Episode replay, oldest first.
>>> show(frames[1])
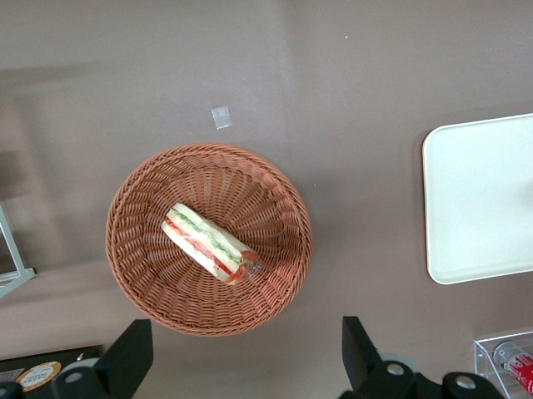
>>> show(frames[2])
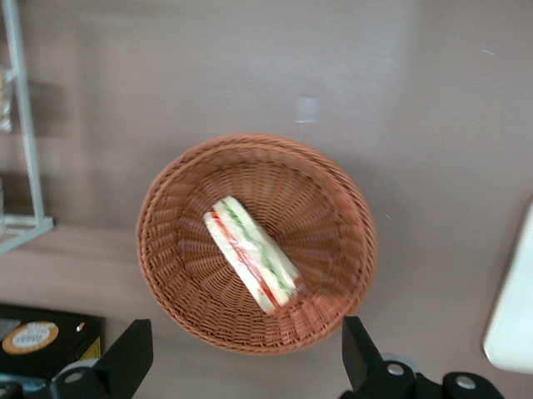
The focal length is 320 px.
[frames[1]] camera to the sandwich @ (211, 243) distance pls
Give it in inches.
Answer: Roughly 16.6 inches.
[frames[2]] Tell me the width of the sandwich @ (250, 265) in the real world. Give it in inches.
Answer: Roughly 2.1 inches.
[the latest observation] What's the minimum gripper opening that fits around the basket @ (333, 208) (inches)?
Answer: Roughly 11.5 inches.
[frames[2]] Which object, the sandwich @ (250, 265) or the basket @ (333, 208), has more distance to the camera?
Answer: The basket.
